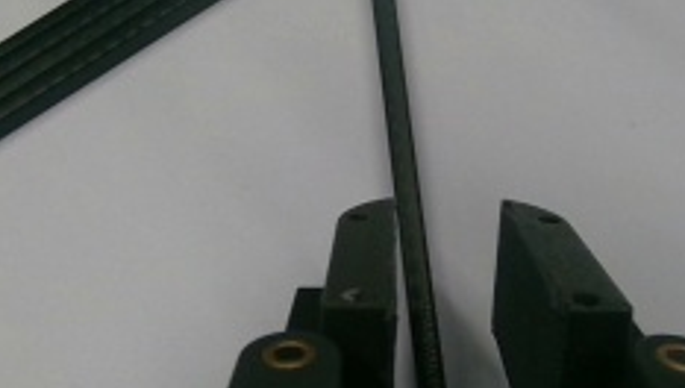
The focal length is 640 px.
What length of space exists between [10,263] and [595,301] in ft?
0.390

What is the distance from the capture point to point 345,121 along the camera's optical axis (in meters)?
0.146

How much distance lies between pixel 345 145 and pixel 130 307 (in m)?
0.056

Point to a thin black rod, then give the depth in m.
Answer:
[395,104], 0.145 m

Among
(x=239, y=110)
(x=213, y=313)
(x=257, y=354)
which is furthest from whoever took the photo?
(x=239, y=110)

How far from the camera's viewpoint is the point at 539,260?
0.079m

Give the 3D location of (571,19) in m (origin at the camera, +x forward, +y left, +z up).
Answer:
(0.153, -0.056, 0.043)

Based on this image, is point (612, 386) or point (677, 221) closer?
point (612, 386)

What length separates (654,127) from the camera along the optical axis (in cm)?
13.6

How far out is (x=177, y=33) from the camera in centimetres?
16.4

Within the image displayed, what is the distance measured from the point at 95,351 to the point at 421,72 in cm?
9.2

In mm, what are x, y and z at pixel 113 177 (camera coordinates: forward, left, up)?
(145, 51, 4)

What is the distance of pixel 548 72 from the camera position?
0.479 ft

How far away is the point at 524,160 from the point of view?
13.6cm

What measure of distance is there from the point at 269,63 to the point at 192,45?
2.1 cm

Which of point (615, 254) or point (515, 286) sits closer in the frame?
point (515, 286)

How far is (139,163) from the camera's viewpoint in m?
0.146

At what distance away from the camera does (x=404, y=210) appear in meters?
0.132
